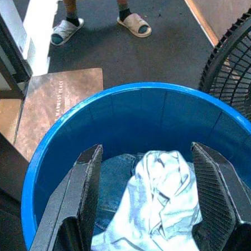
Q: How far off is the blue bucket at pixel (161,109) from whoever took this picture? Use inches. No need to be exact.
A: 15
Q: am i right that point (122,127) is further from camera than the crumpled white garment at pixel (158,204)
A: yes
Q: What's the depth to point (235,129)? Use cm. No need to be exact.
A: 33
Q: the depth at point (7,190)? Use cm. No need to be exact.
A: 41
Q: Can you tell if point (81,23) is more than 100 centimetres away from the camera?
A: yes
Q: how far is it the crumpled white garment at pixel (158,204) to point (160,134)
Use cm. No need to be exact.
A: 13
